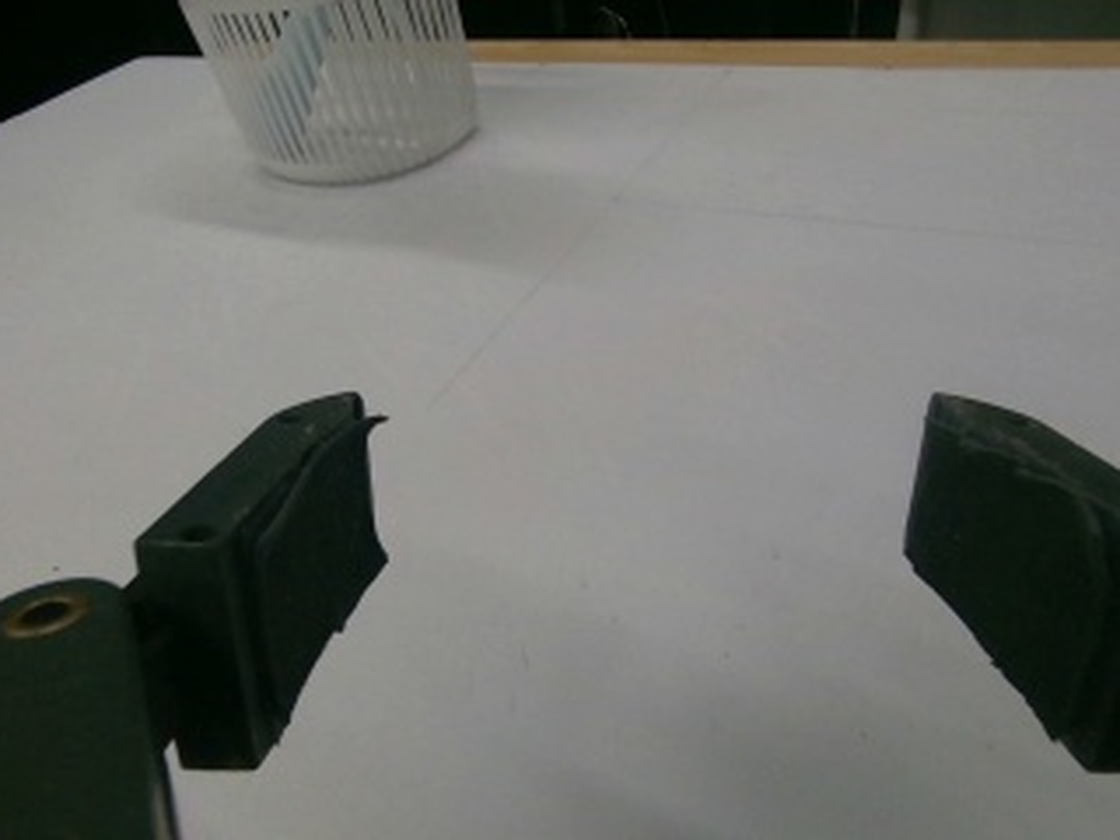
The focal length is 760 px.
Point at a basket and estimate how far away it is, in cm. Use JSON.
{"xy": [337, 85], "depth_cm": 33.2}
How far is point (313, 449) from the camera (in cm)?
8.3
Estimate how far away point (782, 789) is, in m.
0.141
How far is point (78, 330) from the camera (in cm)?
30.7
